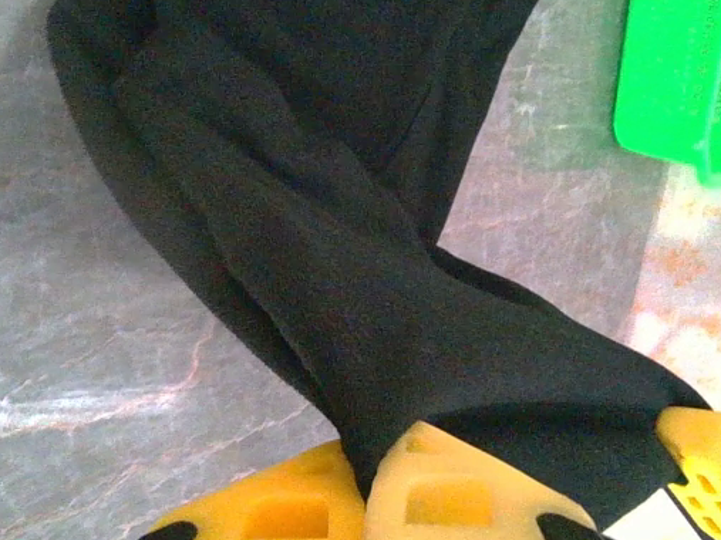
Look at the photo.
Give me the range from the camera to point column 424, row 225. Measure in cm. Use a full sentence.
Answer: The camera sees point column 424, row 225 at a depth of 36.2 cm.
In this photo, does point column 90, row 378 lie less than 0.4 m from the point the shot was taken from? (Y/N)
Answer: Y
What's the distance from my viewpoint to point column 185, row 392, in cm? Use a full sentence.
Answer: From where the picture was taken, point column 185, row 392 is about 27.9 cm away.
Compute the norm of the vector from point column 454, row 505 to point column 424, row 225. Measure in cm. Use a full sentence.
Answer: Point column 454, row 505 and point column 424, row 225 sit about 29.7 cm from each other.
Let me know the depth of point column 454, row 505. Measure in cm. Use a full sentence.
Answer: The range from the camera to point column 454, row 505 is 7.2 cm.
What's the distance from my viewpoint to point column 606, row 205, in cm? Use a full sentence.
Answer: In this image, the depth of point column 606, row 205 is roughly 59.1 cm.
